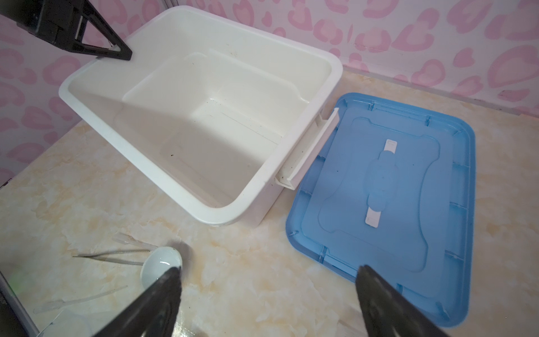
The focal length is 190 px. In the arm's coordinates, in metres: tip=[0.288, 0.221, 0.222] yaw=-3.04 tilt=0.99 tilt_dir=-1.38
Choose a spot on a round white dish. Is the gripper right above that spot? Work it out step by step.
Round white dish: at (160, 264)
Going straight down, the gripper lands at: (284, 281)
Offset right in the image ≈ -0.200 m
Offset up in the image ≈ 0.024 m
Image right, in the arm's axes = (cos(yaw), sin(yaw)) = (cos(-3.04), sin(-3.04)) = (-0.995, -0.101)
Image up, in the arm's axes = (-sin(yaw), cos(yaw)) = (0.101, -0.995)
Move = offset right × image right + offset up × image up = -0.200 × (-0.995, -0.101) + 0.024 × (0.101, -0.995) = (0.201, -0.004) m
New position = tip + move = (0.288, 0.221) + (0.201, -0.004) = (0.489, 0.217) m
Length of the move = √(0.201² + (-0.004)²) = 0.201 m
Lined up (within 0.02 m)? 0.201 ≥ 0.02, so no
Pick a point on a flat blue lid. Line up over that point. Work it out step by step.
Flat blue lid: at (394, 204)
Going straight down, the gripper lands at: (284, 281)
Offset right in the image ≈ 0.182 m
Offset up in the image ≈ 0.101 m
Image right, in the arm's axes = (cos(yaw), sin(yaw)) = (cos(-3.04), sin(-3.04)) = (-0.995, -0.101)
Image up, in the arm's axes = (-sin(yaw), cos(yaw)) = (0.101, -0.995)
Move = offset right × image right + offset up × image up = 0.182 × (-0.995, -0.101) + 0.101 × (0.101, -0.995) = (-0.171, -0.119) m
New position = tip + move = (0.288, 0.221) + (-0.171, -0.119) = (0.117, 0.102) m
Length of the move = √((-0.171)² + (-0.119)²) = 0.208 m
Lined up before moving (within 0.02 m)? 0.208 ≥ 0.02, so no
